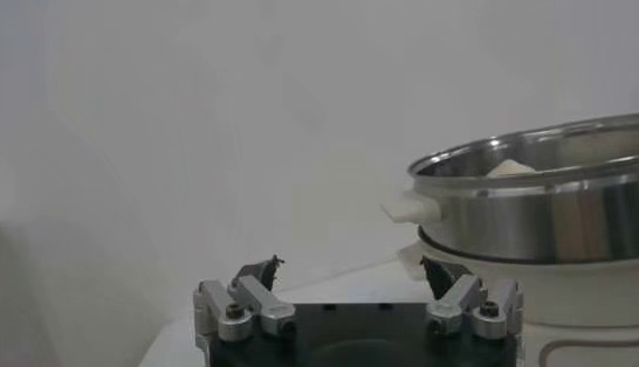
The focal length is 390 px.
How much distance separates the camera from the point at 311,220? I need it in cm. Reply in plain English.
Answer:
It's roughly 71.2 cm from the lens.
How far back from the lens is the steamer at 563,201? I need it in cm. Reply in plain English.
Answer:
Approximately 27.6 cm.
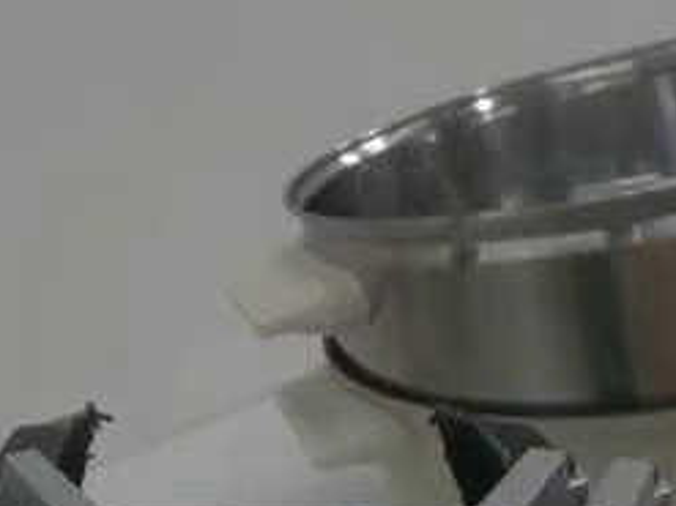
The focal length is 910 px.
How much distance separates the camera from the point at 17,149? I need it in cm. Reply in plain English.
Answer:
It's roughly 63.0 cm from the lens.
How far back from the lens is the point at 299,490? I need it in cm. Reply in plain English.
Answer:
Approximately 59.8 cm.
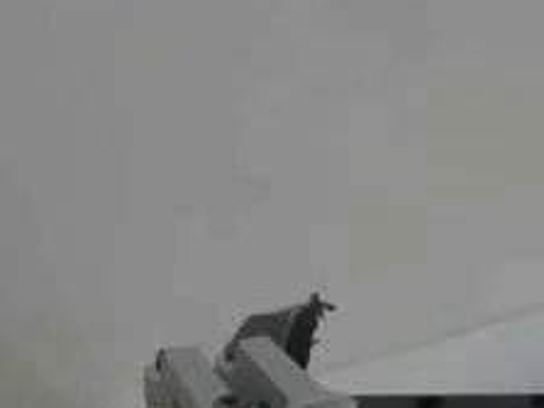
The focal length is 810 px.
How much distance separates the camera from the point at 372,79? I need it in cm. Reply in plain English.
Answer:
It's roughly 68.6 cm from the lens.
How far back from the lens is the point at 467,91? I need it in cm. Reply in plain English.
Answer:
Approximately 68.6 cm.
